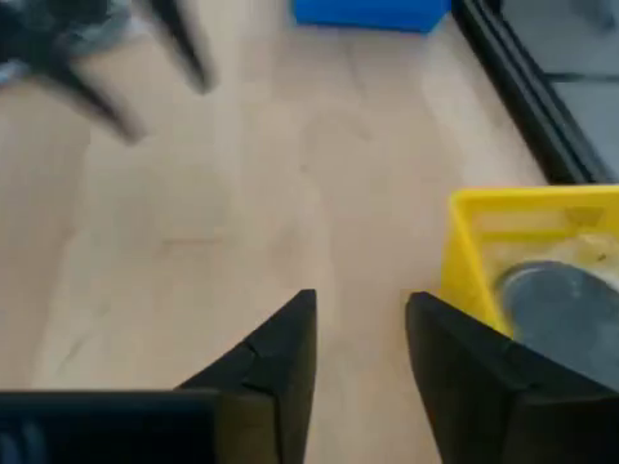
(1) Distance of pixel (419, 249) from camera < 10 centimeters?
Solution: No.
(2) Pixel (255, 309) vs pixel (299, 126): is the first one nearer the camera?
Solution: Yes.
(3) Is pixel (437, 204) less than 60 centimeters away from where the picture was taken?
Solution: Yes.
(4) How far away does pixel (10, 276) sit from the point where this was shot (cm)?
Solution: 19.9 centimeters.
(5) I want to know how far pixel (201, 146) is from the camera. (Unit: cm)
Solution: 25.7 centimeters.
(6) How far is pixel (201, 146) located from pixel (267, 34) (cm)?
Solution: 12.8 centimeters.
